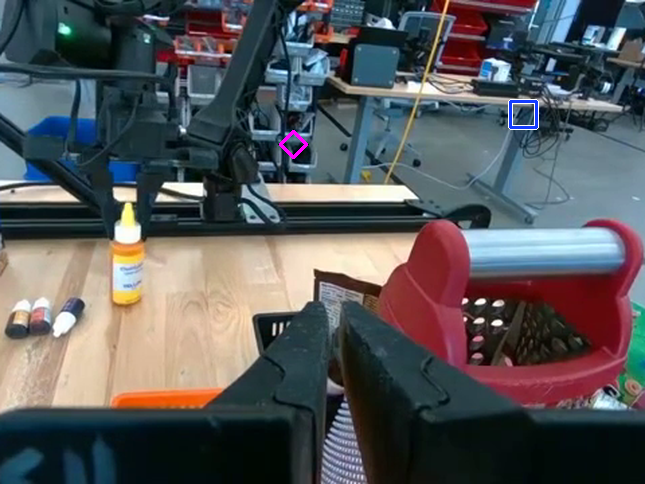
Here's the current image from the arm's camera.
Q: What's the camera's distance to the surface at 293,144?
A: approx. 90.0 inches
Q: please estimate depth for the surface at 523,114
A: approx. 110.4 inches
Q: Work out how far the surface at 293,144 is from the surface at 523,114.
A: approx. 59.7 inches
